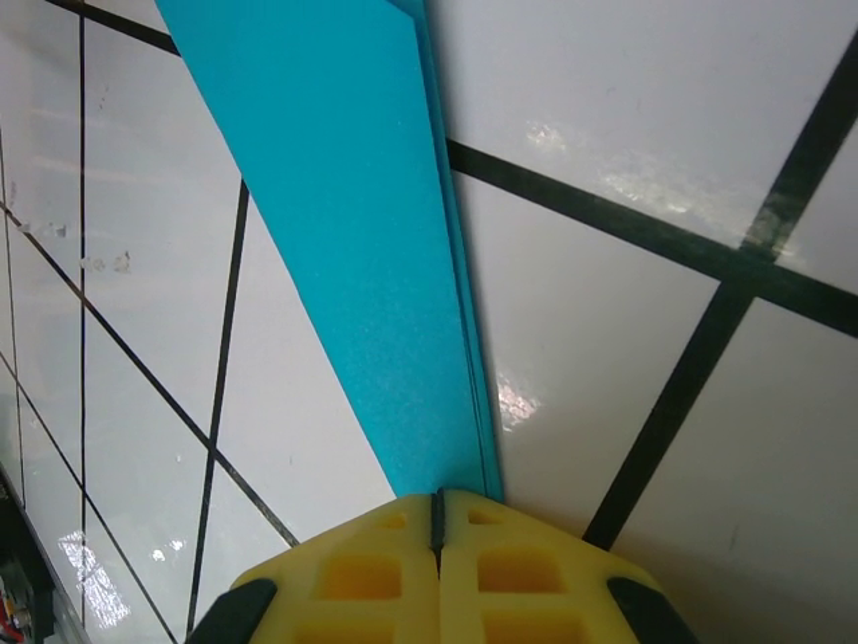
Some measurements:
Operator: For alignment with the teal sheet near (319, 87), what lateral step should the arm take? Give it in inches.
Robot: Left by 0.9 in.
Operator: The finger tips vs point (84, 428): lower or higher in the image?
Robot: Lower.
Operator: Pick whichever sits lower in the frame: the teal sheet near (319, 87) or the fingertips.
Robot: The fingertips.
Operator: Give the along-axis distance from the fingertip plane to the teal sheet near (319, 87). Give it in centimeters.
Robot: 3.7 cm.
